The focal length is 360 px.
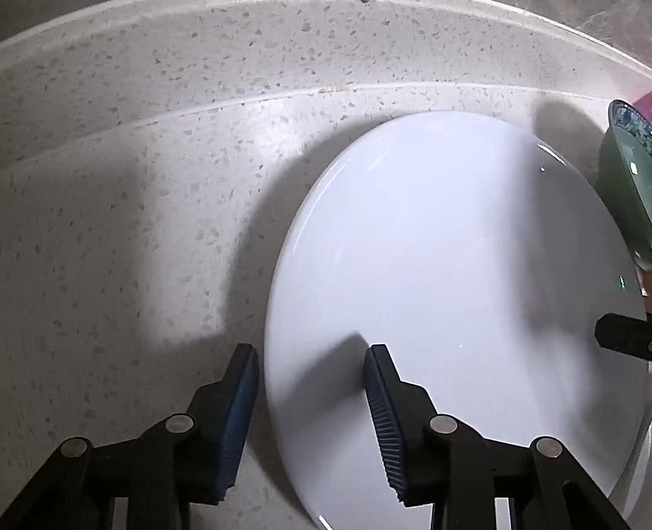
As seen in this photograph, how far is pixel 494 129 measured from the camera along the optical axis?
0.149 m

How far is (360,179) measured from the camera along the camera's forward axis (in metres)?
0.122

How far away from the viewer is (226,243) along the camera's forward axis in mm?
120

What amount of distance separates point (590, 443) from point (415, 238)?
137 mm

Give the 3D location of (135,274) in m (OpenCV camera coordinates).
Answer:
(-0.065, 0.003, 0.111)

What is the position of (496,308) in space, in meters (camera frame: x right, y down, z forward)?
(0.070, 0.018, 0.135)

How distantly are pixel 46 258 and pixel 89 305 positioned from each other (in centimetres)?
2.7

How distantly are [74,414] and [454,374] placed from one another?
0.135m

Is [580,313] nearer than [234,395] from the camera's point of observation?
No

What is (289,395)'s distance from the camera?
0.096m

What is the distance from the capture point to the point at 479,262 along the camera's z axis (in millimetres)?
138

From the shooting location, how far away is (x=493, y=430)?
11.8 centimetres

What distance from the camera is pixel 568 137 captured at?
209 mm

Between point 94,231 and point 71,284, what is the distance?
0.068 feet

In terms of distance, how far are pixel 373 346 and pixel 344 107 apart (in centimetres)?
10.6

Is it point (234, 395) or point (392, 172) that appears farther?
point (392, 172)

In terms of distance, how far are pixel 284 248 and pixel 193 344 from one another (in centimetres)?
4.4

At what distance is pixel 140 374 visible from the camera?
0.338 feet

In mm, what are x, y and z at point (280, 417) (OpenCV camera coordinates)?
(-12, 43, 94)

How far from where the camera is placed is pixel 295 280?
10.6cm

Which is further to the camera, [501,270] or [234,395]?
[501,270]
